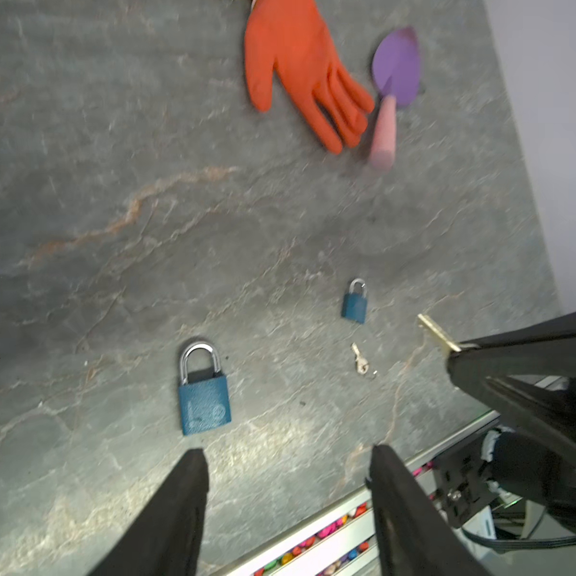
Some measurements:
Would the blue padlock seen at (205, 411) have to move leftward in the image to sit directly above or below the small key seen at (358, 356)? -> no
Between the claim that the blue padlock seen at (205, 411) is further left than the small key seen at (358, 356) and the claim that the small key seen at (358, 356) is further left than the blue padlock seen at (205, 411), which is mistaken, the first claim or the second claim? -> the second claim
